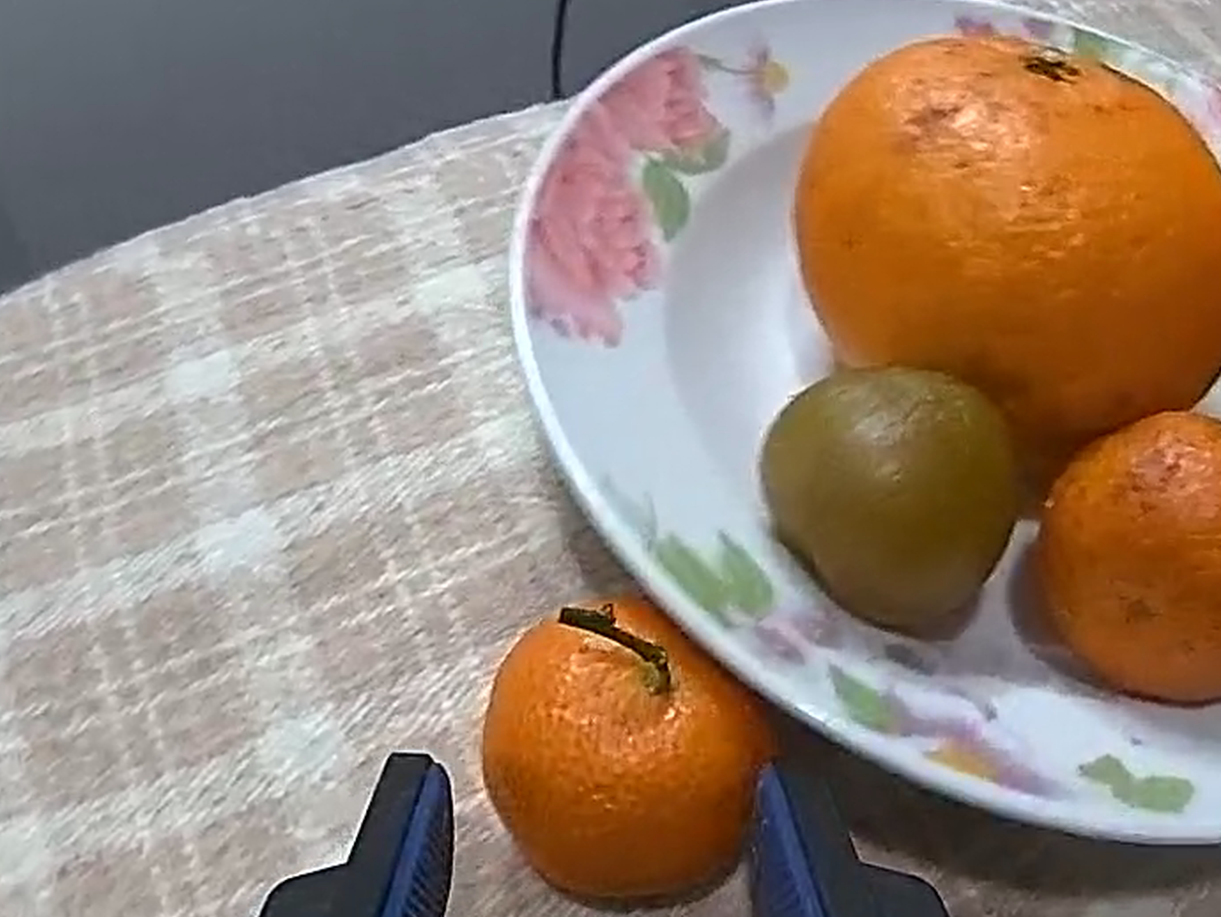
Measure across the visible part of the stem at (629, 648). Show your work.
Physical span ≈ 1.4 cm
Edges: (575, 607), (671, 680)
Apparent span = √((671 − 575)² + (680 − 607)²) = 121 px
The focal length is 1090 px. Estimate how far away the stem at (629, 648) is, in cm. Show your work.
Distance from the camera = focal length × physical span / apparent span = 1090 × 1.4 / 121 = 12.6 cm
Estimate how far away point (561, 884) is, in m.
0.126
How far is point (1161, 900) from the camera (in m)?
0.137
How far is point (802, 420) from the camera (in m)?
0.136
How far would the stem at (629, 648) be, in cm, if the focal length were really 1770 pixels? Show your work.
Distance from the camera = focal length × physical span / apparent span = 1770 × 1.4 / 121 = 20.5 cm
